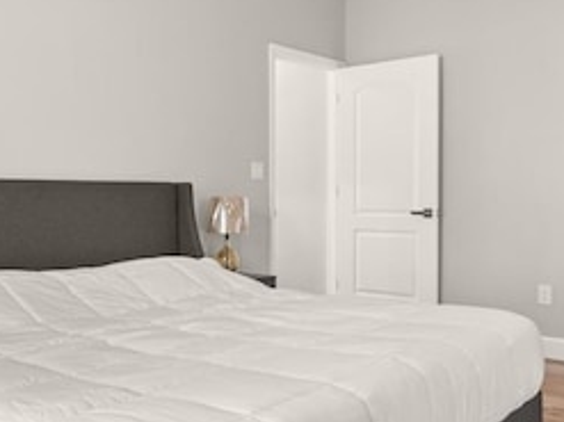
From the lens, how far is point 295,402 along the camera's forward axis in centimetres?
162

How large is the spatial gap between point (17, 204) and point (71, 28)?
104 cm

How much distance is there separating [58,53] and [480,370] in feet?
8.64

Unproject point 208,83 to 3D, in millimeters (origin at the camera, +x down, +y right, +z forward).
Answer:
(-842, -498, 4541)

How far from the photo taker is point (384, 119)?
5464 millimetres

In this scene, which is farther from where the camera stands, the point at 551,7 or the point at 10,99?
the point at 551,7

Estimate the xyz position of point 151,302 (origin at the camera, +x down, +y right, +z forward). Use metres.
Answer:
(0.42, -0.61, 3.12)

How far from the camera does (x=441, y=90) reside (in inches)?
209

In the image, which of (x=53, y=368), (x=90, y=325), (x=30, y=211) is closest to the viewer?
(x=53, y=368)

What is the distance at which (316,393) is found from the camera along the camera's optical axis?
5.57ft

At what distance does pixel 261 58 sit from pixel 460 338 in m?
3.09

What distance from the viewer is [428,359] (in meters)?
2.12

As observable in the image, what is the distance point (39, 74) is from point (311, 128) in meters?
2.79

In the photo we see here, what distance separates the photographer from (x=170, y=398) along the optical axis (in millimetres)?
1619

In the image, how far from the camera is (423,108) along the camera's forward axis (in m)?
5.28

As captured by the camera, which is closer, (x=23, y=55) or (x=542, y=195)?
(x=23, y=55)

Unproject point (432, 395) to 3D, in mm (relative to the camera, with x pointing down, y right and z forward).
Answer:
(532, 424, 2025)

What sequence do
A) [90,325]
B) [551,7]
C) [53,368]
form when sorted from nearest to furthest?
[53,368] → [90,325] → [551,7]

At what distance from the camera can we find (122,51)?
3957 millimetres

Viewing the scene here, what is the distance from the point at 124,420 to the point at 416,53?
4500mm

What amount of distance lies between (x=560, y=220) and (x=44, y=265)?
3.36 m

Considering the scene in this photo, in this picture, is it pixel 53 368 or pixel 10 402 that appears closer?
pixel 10 402

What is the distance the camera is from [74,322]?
8.70ft
